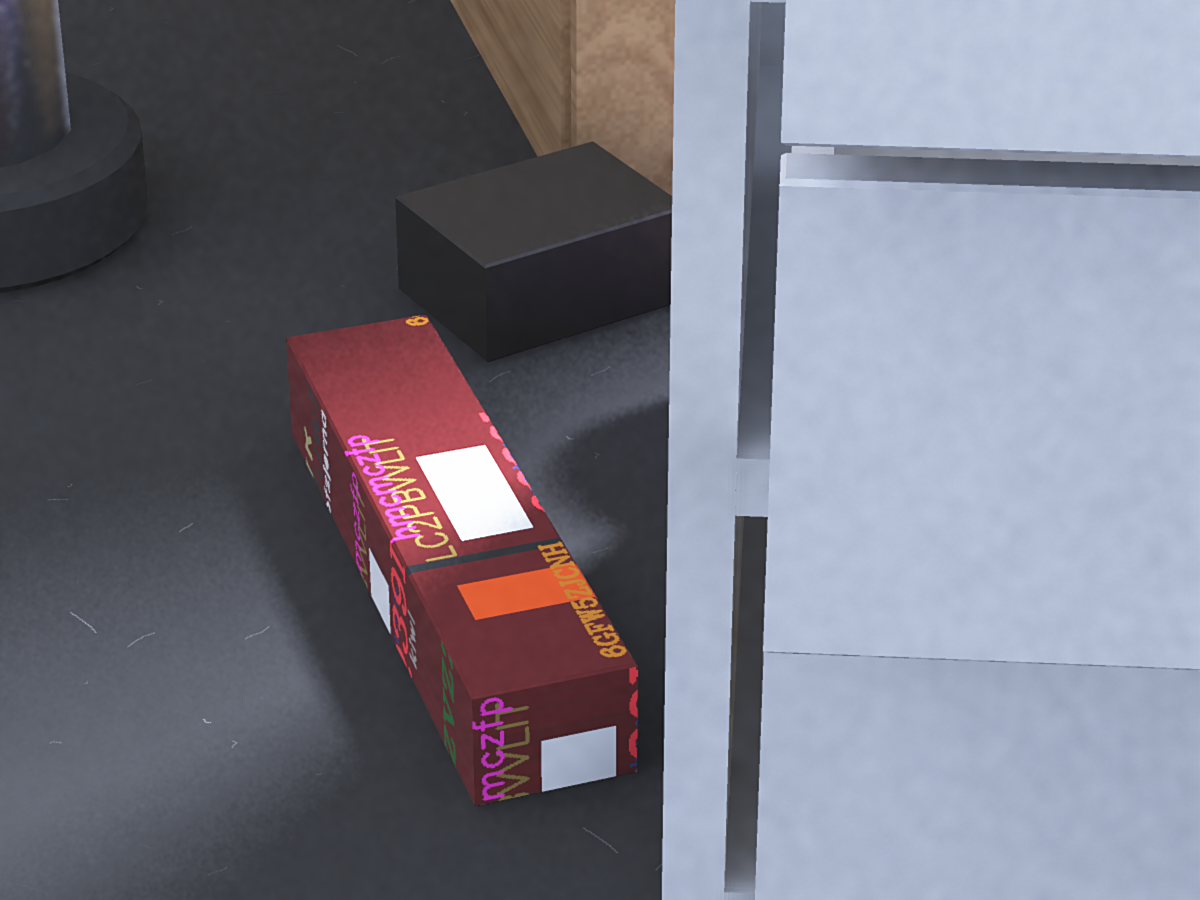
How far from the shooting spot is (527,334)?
953mm

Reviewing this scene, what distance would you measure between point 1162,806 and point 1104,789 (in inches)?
0.54

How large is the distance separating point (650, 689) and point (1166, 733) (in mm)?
178

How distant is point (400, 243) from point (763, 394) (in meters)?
0.33

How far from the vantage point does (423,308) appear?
3.207 ft

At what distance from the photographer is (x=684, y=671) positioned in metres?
0.68

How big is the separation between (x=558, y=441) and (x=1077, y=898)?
0.27 meters

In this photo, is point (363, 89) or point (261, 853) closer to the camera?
point (261, 853)

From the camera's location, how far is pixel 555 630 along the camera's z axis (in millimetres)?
768

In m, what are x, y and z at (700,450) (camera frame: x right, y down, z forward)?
(0.021, 0.000, 0.648)

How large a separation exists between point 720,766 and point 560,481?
212mm

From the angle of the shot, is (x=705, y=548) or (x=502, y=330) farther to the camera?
(x=502, y=330)

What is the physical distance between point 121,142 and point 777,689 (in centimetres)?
41.9

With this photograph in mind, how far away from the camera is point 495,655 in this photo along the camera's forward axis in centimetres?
75.8

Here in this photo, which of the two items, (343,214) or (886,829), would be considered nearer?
(886,829)

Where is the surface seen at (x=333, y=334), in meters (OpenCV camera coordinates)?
(-0.078, -0.034, 0.895)

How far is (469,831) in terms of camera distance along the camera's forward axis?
75.4cm

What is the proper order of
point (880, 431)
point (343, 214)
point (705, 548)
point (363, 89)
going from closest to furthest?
point (880, 431) < point (705, 548) < point (343, 214) < point (363, 89)

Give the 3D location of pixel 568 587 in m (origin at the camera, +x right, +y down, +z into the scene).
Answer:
(-0.008, 0.035, 0.784)

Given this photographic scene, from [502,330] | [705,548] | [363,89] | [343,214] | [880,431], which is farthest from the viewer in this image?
[363,89]

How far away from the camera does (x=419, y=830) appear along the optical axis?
29.70 inches

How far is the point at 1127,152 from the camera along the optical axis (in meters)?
0.50

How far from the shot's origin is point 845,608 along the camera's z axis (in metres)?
0.58
